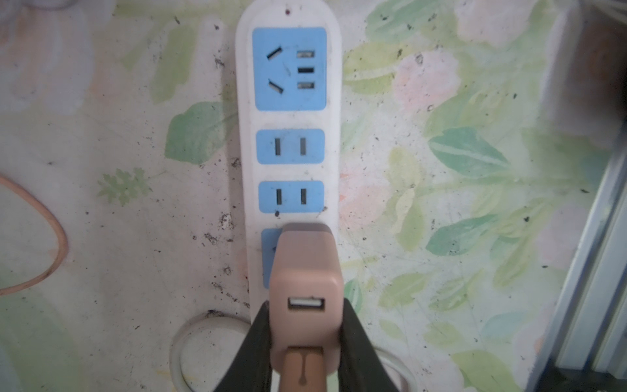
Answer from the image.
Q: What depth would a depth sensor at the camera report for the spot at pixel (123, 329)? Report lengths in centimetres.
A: 16
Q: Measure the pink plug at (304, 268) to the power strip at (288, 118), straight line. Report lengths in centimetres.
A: 7
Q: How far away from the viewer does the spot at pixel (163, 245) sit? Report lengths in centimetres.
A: 15
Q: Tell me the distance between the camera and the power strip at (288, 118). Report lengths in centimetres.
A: 11
